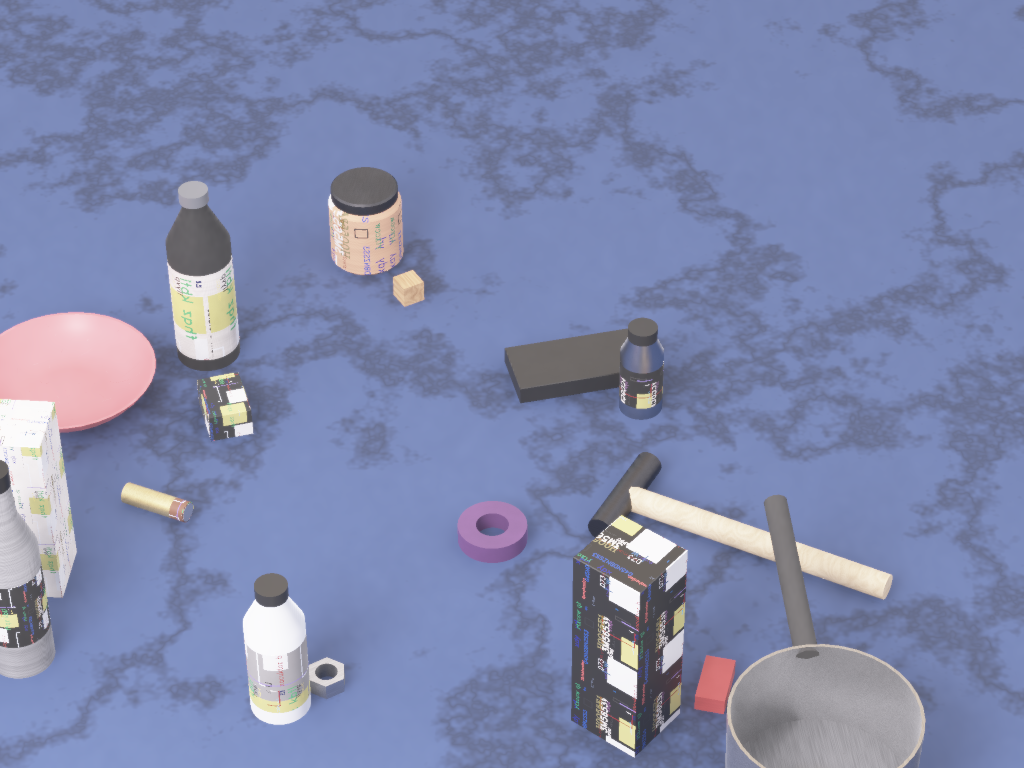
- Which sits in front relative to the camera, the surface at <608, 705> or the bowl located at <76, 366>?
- The surface at <608, 705>.
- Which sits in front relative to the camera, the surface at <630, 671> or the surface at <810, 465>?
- The surface at <630, 671>.
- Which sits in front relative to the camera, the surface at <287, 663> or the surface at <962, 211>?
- The surface at <287, 663>.
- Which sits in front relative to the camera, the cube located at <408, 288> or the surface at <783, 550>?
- The surface at <783, 550>.
